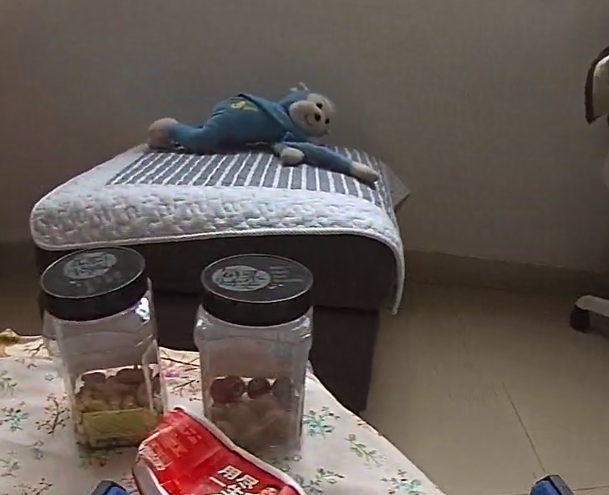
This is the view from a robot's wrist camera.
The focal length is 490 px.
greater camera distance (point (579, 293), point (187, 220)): point (579, 293)
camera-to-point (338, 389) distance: 77.5 cm
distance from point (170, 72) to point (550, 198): 107.0 cm
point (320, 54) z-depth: 115.1 cm
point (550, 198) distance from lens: 128.3 cm
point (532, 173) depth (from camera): 125.8 cm
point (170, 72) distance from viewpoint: 115.9 cm
